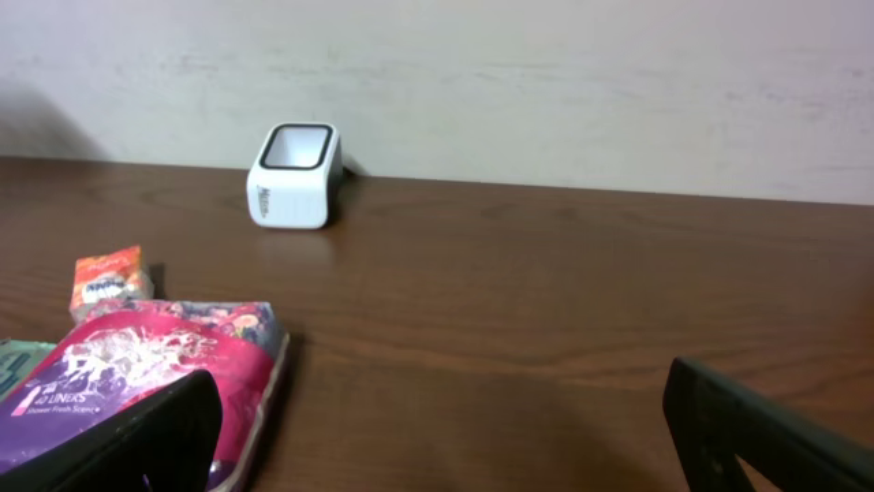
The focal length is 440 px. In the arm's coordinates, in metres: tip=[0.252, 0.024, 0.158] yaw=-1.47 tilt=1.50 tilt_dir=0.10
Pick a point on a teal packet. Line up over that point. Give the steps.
Teal packet: pixel (22, 354)
Where the gripper would land: below the image
Error right in the image: about -0.262 m
Error up in the image: about 0.143 m
Image right, in the arm's axes = (cos(yaw), sin(yaw)) = (cos(-1.47), sin(-1.47)) = (0.101, -0.995)
Image up, in the arm's axes = (-sin(yaw), cos(yaw)) = (0.995, 0.101)
Move = error right * image right + error up * image up = -0.262 * (0.101, -0.995) + 0.143 * (0.995, 0.101) = (0.116, 0.275) m
Goal = tip + move = (0.252, 0.024) + (0.116, 0.275) = (0.368, 0.299) m
Distance to move = sqrt(0.116^2 + 0.275^2) = 0.298 m
Lined up already (within 0.02 m)? 0.298 >= 0.02, so no
